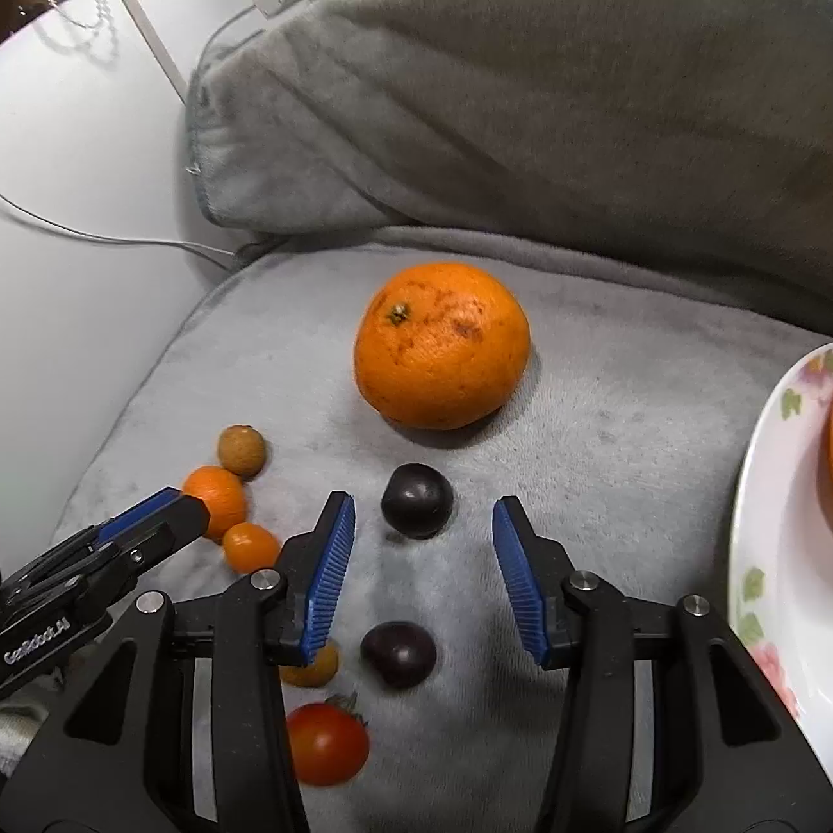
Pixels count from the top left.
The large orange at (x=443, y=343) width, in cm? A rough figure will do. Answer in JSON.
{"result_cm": 7}
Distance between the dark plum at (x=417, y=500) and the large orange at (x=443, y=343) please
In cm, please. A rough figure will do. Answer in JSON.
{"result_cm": 6}
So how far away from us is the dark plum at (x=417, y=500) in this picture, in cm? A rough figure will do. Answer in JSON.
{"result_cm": 14}
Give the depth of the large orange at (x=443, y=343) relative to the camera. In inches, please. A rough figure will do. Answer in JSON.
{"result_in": 5}
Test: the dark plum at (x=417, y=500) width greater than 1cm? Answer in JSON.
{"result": true}
